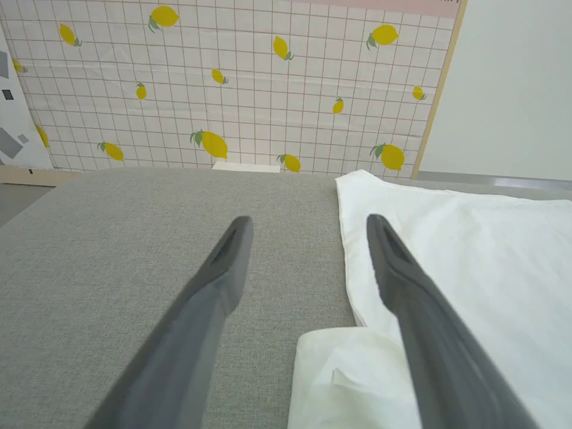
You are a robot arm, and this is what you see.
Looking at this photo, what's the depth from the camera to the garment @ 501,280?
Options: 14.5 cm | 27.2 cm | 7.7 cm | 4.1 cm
27.2 cm
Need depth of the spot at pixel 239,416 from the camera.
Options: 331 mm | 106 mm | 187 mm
187 mm
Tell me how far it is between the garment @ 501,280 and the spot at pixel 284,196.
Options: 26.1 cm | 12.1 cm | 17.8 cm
26.1 cm
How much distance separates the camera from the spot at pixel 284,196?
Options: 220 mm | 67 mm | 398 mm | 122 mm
398 mm
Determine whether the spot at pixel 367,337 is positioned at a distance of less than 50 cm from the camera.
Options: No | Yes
Yes
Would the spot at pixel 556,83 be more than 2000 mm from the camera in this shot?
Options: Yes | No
No
